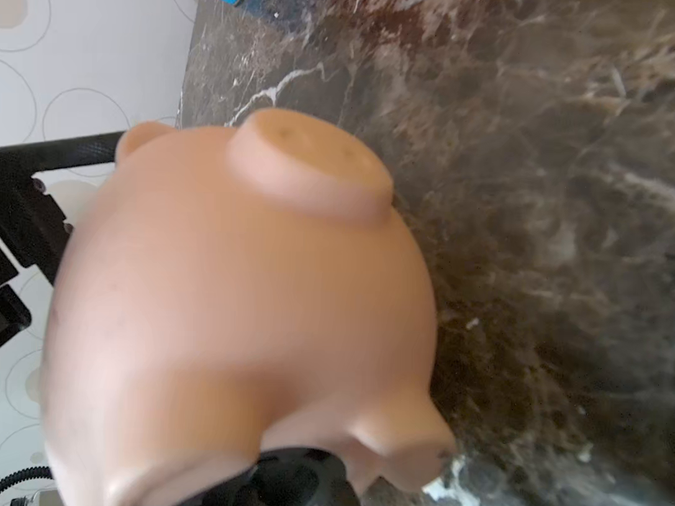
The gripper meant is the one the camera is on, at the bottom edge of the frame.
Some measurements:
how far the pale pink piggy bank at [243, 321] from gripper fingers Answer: About 1.8 inches.
